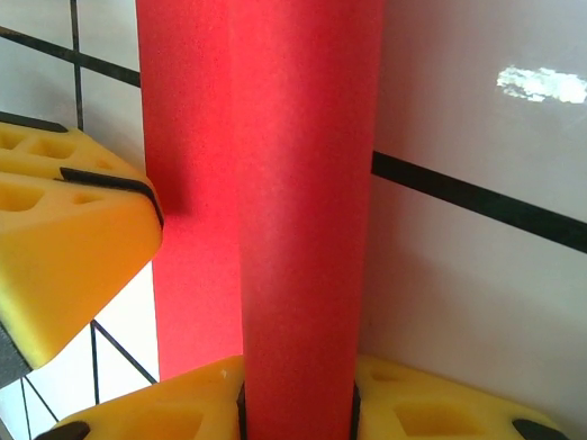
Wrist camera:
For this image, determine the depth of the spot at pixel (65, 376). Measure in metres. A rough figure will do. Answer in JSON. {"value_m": 0.22}
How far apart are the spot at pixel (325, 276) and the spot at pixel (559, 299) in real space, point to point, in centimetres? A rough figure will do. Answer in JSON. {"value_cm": 3}
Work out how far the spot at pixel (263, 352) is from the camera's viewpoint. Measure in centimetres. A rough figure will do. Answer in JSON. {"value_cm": 6}
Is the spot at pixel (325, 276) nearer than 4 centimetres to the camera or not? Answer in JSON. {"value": false}
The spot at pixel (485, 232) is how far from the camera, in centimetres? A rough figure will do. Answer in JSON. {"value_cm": 7}
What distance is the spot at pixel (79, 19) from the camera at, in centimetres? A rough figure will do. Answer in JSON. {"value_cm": 13}
